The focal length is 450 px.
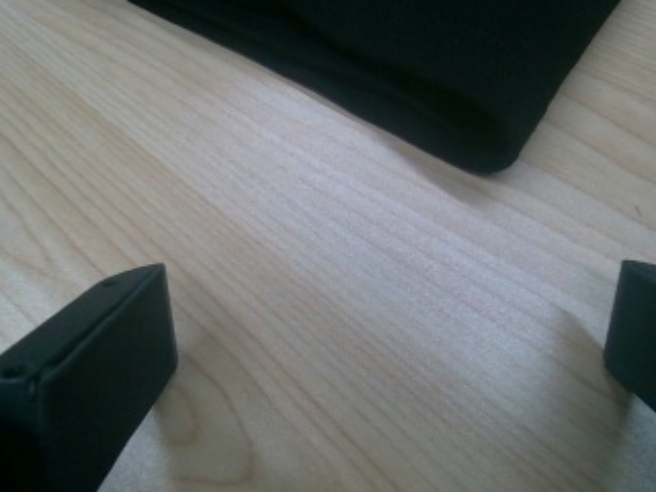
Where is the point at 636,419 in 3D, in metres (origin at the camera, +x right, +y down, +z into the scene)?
(0.081, 0.045, 0.113)

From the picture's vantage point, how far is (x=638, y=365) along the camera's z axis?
0.083m

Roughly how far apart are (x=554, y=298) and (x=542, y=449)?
42 mm

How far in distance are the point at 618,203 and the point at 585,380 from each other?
0.194ft

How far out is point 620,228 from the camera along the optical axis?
0.135 m

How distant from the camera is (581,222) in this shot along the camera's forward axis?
0.137 metres

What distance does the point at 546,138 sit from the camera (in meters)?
0.151

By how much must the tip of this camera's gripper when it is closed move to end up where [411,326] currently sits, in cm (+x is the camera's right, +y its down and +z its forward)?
(1.0, 1.7, 1.5)

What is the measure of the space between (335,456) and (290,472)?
1.2cm

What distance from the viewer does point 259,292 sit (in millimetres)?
134

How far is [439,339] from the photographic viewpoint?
4.91 inches

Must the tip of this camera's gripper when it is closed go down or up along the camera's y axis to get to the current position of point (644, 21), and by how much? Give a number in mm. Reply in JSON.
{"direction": "up", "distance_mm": 98}

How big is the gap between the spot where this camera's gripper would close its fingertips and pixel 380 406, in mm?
37

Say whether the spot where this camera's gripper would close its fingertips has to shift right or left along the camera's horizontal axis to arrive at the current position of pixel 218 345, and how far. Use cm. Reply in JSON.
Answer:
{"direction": "left", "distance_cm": 4.4}

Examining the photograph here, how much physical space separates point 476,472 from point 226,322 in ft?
0.256

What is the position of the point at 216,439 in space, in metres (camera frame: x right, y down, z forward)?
(-0.029, 0.050, 0.117)

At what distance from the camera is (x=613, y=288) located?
0.128 metres

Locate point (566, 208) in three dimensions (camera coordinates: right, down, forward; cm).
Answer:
(7.7, -1.2, 13.9)

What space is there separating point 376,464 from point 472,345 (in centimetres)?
4.1

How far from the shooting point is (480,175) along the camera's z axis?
0.146 m

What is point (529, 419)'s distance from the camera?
11.5 centimetres

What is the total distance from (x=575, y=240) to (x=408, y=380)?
0.068 m
